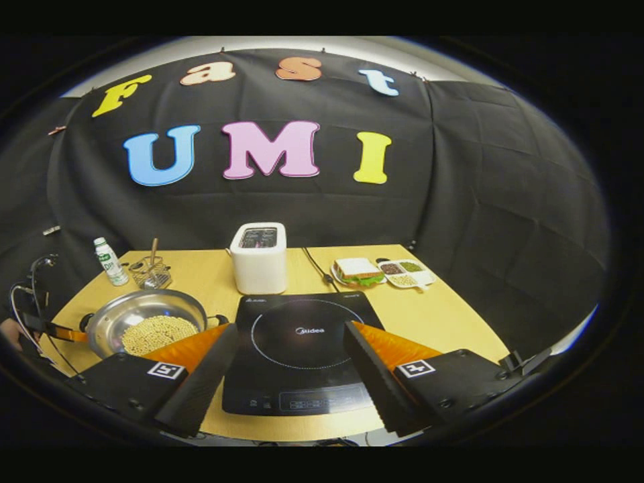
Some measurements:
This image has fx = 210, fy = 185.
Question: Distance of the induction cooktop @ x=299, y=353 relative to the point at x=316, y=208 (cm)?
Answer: 65.7 cm.

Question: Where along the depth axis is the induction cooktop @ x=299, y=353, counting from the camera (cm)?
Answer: 26.1 cm.

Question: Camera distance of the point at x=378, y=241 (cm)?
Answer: 97.7 cm.

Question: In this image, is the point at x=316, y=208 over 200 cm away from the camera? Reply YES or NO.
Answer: NO.

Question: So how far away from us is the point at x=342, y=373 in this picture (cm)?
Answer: 22.5 cm.

